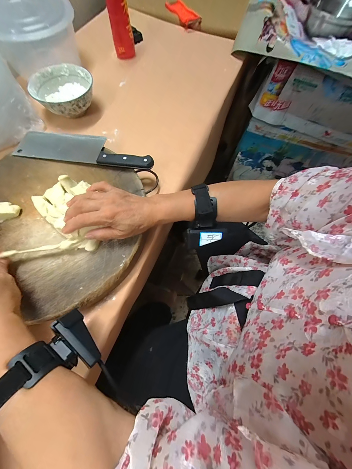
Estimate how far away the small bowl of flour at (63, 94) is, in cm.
45.0
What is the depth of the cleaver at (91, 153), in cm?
36.8
